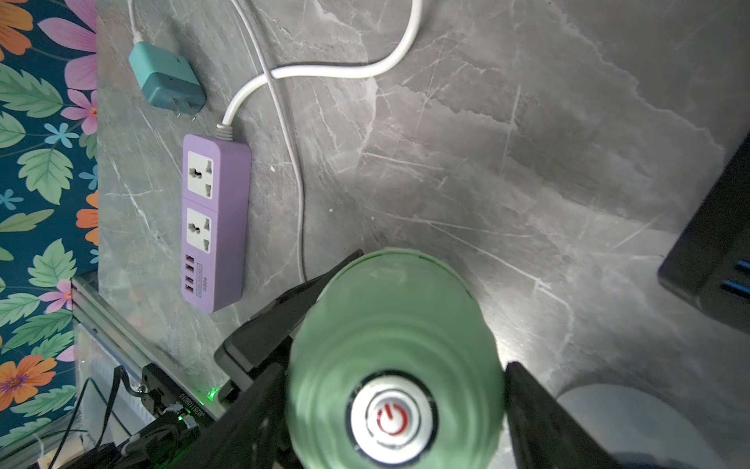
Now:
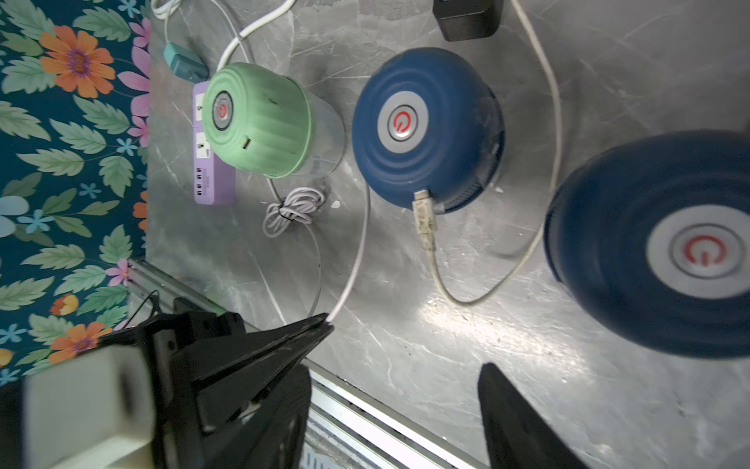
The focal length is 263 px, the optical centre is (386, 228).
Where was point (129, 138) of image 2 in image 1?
[64, 123]
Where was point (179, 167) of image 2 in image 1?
[149, 206]
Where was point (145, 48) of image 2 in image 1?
out of view
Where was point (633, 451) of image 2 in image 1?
out of view
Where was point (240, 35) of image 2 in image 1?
[272, 75]
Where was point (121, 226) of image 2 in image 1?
[58, 241]
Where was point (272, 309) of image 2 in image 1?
hidden
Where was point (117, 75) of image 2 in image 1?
[38, 24]
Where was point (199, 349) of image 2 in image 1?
out of view
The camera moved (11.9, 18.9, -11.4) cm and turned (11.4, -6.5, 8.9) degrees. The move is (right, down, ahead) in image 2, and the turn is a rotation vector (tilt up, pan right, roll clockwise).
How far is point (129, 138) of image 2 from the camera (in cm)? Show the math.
Match in image 1: (64, 123)
Lens distortion: small
With the camera's turn undone = (64, 123) rotated by (-11.4, 6.5, -8.9) degrees = (133, 229)
Shift in y = 229 − 138 = 91 px
Pixels from centre = 229 − 228 = 1 px
Depth = (focal length × move down − pixels from centre × move ahead) ÷ shift = (263 × 18.9 − 1 × (-11.4)) ÷ 91 = (4970.7 − (-11.4)) ÷ 91 = 4982.1 ÷ 91 = 54.7 cm
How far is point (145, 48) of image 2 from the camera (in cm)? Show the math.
Match in image 1: out of view, so can't triangulate
Depth ≈ 54.7 cm
